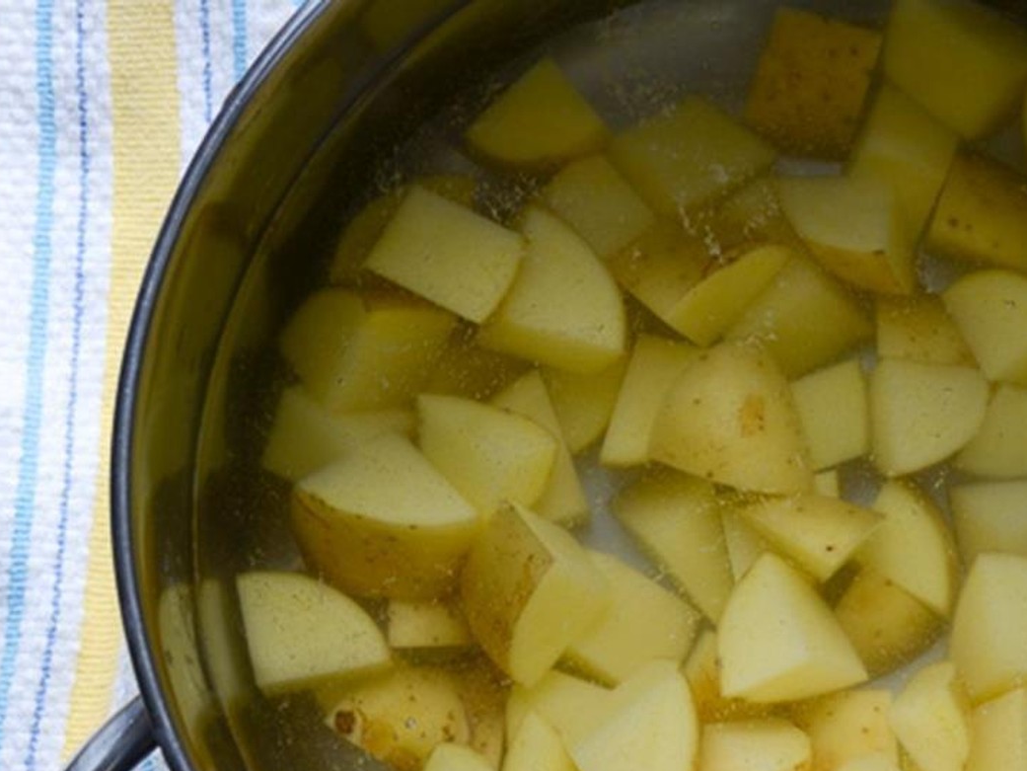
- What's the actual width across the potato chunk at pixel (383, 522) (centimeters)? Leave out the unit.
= 3.9
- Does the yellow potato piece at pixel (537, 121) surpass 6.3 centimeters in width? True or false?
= False.
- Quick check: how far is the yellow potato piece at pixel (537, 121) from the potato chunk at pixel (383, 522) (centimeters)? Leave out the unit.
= 9.8
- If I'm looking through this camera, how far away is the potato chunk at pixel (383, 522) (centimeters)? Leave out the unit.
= 67.3
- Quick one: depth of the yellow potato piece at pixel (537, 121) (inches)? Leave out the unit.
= 27.5
